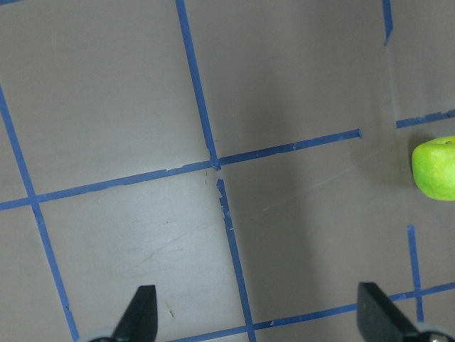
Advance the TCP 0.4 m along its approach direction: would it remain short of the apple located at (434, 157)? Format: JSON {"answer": false}
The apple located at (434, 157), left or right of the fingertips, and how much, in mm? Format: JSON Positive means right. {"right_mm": 224}
